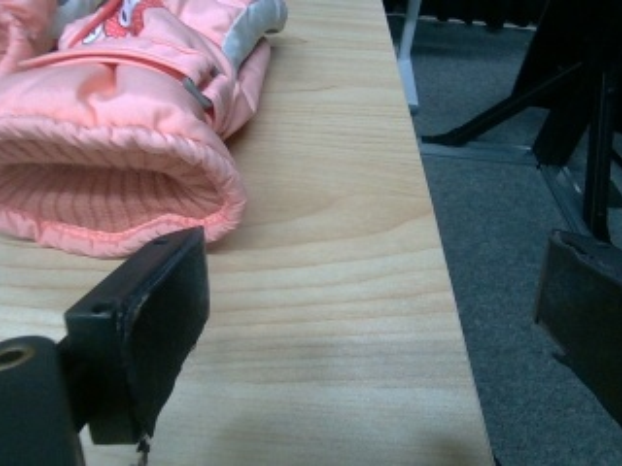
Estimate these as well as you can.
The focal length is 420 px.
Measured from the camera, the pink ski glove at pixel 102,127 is 114 mm away.
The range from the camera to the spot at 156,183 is 141 mm.
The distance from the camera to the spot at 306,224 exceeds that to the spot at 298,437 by 55 mm.
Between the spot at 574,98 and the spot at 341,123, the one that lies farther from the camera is the spot at 574,98.
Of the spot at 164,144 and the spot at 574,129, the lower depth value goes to the spot at 164,144.
